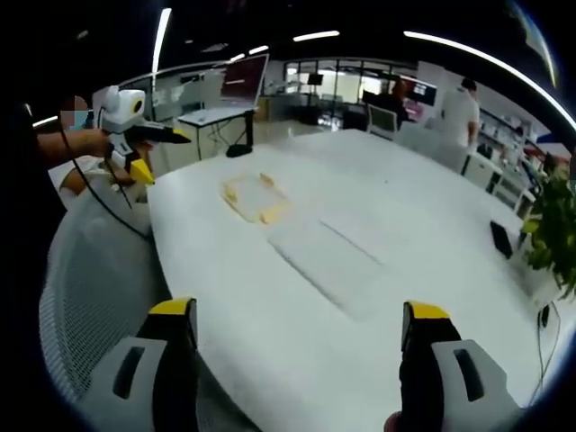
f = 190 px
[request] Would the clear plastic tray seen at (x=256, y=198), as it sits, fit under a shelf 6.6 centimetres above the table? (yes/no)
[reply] Yes.
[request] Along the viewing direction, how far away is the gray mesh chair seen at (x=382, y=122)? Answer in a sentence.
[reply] The gray mesh chair seen at (x=382, y=122) has a depth from the camera of 198.1 centimetres.
